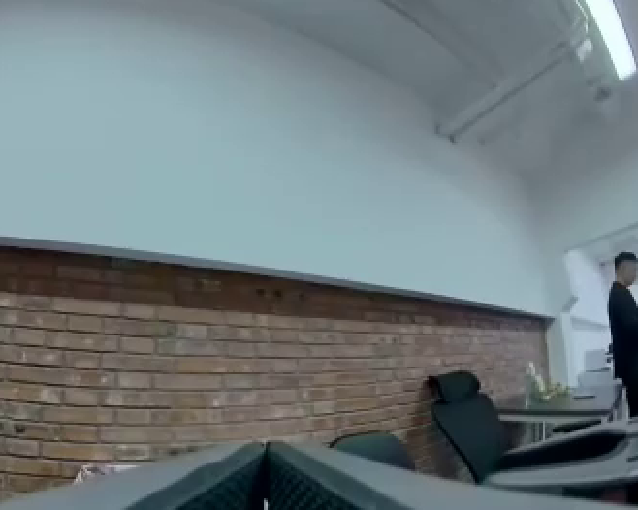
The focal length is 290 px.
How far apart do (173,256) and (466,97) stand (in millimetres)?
2657

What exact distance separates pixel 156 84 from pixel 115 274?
794mm

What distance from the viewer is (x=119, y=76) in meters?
0.937

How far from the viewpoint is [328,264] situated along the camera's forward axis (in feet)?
3.788

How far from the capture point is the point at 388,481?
0.226 feet

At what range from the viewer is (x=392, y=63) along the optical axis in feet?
6.634

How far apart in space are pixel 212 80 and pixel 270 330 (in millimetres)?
1116

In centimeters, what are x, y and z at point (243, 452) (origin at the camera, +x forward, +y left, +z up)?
(8.5, 2.5, -6.9)

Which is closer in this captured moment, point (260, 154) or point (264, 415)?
point (264, 415)

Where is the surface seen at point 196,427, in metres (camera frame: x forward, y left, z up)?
(0.788, 0.385, -0.560)

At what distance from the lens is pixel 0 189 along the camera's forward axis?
1.898 feet

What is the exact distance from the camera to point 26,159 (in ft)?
2.127

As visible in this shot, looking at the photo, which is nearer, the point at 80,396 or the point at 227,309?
the point at 80,396

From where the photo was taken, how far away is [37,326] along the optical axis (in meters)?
0.624

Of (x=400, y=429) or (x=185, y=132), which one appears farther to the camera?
(x=400, y=429)

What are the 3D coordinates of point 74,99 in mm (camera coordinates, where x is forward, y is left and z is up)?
(805, 851, 616)

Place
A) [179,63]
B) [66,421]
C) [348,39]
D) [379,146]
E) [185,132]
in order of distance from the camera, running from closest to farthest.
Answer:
[66,421] < [185,132] < [179,63] < [379,146] < [348,39]

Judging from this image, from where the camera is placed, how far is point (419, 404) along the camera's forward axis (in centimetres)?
137.4

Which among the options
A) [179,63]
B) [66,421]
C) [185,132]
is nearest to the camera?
[66,421]

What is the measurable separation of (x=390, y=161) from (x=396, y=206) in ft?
0.993

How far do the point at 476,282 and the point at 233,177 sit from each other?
156.6 cm

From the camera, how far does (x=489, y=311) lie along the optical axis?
2075 millimetres

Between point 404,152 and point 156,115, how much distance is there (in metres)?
1.400
